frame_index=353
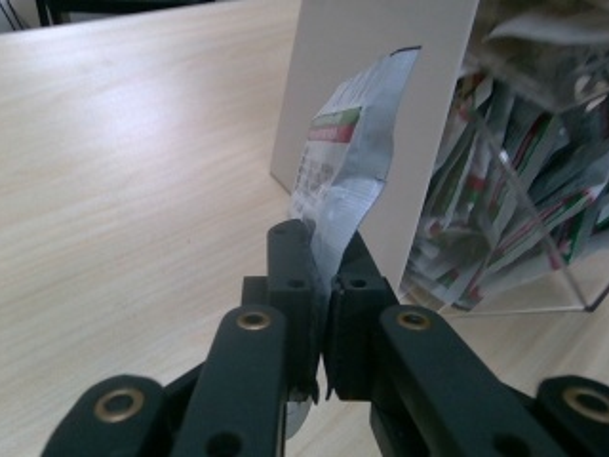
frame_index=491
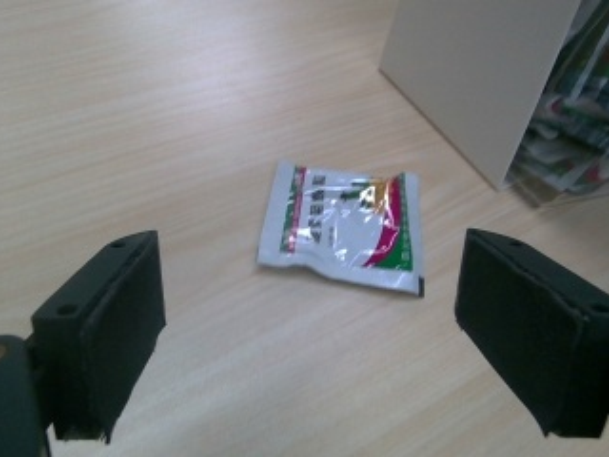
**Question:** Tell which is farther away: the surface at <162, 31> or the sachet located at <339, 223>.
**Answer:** surface at <162, 31>

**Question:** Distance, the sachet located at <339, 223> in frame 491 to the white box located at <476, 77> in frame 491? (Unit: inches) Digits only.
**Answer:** 4.4

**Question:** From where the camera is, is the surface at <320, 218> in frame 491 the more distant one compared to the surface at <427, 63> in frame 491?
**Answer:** no

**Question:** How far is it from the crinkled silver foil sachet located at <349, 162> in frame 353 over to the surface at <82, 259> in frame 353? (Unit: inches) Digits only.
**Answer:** 7.3

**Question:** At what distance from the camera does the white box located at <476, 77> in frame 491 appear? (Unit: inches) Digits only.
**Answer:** 9.1

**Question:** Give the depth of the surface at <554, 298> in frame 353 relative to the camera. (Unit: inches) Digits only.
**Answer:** 10.9

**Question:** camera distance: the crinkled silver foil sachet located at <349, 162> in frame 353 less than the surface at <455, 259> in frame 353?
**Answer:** yes

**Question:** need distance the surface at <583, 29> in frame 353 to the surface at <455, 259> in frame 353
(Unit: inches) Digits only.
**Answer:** 4.6

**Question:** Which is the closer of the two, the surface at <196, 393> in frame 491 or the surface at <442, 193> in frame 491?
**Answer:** surface at <196, 393> in frame 491

